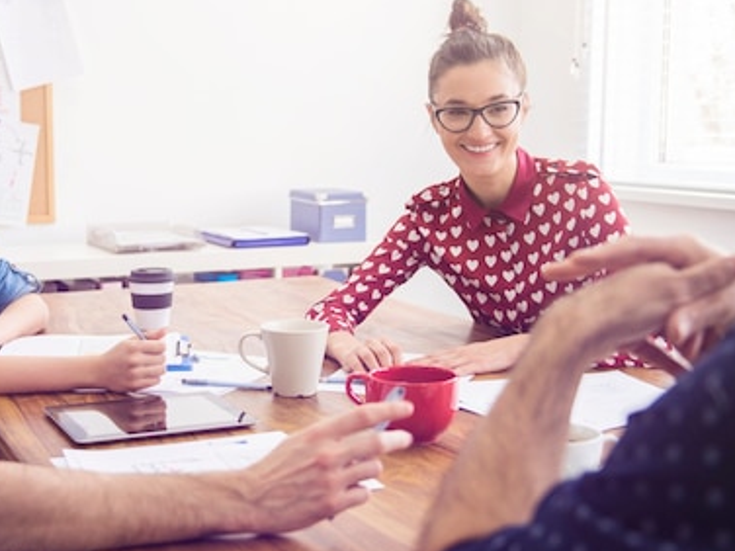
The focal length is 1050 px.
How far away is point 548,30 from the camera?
13.0 ft

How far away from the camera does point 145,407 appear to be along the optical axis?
141 cm

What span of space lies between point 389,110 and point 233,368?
247cm

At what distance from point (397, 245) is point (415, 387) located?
3.21 feet

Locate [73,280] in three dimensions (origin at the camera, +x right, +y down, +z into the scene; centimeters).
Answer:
(-89, 2, 312)

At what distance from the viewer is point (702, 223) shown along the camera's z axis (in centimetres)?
338

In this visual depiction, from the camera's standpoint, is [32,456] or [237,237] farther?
[237,237]

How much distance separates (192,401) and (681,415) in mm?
936

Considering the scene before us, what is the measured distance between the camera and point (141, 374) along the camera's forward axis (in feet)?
4.85

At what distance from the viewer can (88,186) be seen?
3.48m

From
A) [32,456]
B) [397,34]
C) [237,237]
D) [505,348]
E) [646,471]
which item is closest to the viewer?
[646,471]

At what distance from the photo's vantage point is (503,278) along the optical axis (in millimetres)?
2122

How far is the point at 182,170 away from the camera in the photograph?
143 inches

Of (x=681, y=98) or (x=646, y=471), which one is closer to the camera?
(x=646, y=471)

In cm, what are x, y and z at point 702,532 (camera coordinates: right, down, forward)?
(18, 14, 58)

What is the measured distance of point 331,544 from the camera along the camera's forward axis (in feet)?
3.25

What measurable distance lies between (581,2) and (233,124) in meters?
1.31

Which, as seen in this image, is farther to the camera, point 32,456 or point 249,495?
point 32,456

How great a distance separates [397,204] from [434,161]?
0.22 meters

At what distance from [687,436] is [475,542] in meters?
0.18

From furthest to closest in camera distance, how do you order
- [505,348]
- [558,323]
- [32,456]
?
[505,348] → [32,456] → [558,323]

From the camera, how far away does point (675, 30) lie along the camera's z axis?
3.58 m

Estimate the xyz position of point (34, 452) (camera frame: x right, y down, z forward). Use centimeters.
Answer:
(-40, 21, 124)
